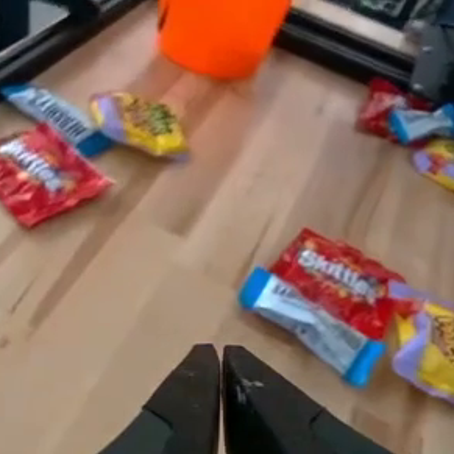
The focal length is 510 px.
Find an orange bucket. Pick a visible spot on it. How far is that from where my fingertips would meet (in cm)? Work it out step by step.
Where the fingertips would meet: pixel (223, 371), depth ≈ 11.0 cm
Orange bucket: pixel (216, 30), depth ≈ 45.7 cm
Forward = object depth − fingertip depth = 45.7 − 11.0 = 34.7 cm
Right of the fingertips ≈ 2.6 cm
Down from the fingertips ≈ -24.9 cm
Total distance = √(forward² + right² + down²) = √(34.7² + 2.6² + (-24.9)²) = 42.8 cm
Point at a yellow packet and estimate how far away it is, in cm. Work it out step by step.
Location: (139, 124)
Opposite edges: (91, 109), (185, 137)
Apparent size = √((185 − 91)² + (137 − 109)²) = 98 px
True size ≈ 7.5 cm
Distance from the camera = focal length × true size / apparent size = 510 × 7.5 / 98 = 39.0 cm
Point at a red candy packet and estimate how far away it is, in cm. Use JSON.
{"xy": [33, 170], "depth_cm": 34.3}
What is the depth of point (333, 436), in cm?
6.6
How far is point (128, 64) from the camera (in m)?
0.470
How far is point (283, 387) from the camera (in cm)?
8.2
